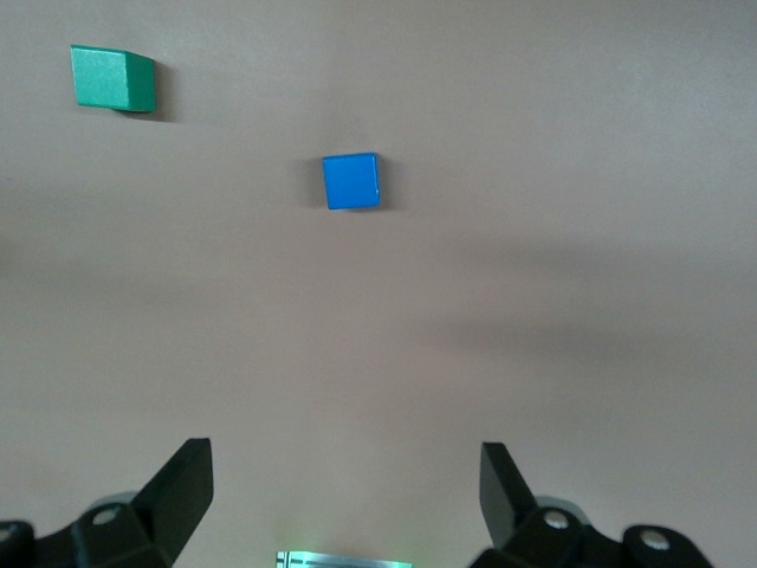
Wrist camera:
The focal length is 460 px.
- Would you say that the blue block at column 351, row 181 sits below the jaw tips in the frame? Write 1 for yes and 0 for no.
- 0
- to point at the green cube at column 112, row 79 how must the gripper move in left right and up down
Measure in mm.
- Left: 226 mm and up: 214 mm
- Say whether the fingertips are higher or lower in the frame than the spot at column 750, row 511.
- Higher
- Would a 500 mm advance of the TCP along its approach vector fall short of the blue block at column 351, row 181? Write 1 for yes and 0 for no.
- 0
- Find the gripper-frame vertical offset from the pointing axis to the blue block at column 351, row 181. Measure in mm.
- Up: 126 mm
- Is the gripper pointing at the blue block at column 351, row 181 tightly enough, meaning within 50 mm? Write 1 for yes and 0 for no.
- 0
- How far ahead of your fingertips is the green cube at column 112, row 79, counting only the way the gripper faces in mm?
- 268 mm
